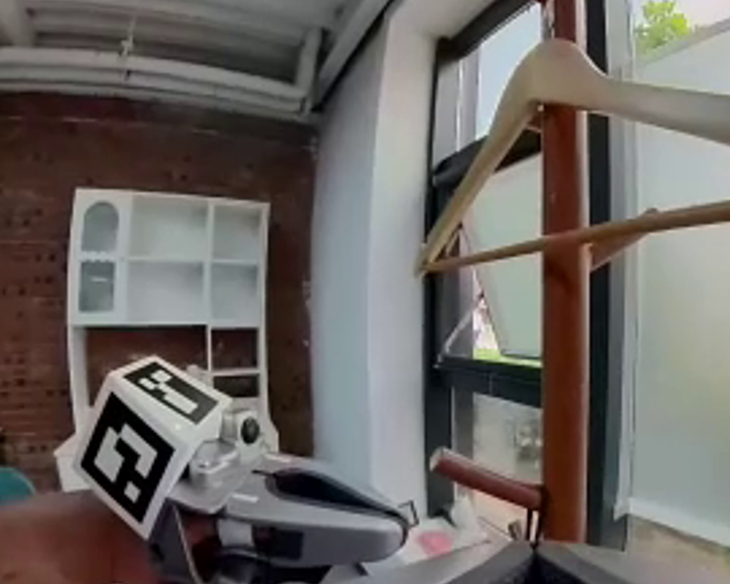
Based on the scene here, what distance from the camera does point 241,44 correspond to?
2.54 metres

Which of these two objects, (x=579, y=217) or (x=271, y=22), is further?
(x=271, y=22)

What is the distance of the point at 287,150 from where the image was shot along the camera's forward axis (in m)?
2.80

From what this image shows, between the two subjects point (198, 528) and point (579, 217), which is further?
point (579, 217)

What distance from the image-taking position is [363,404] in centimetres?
173.5

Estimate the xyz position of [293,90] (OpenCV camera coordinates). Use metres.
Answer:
(-0.465, -1.150, 2.419)

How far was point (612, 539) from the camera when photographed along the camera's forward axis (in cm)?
82.4

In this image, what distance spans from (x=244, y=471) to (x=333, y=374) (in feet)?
6.38

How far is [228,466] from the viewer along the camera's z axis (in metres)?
0.24

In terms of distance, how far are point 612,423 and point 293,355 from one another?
2161 millimetres

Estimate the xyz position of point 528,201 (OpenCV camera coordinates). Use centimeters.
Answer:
(55.3, -33.4, 135.8)

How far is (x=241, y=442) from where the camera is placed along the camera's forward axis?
0.27 metres

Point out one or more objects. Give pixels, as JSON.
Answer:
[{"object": "pale wooden clothes hanger", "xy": [728, 123]}]

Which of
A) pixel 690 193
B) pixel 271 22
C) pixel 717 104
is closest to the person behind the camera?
pixel 717 104

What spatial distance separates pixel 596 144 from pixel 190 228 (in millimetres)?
2102

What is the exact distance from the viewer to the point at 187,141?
2.59 m

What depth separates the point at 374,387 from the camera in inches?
66.34

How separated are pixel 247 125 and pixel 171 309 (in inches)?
47.98
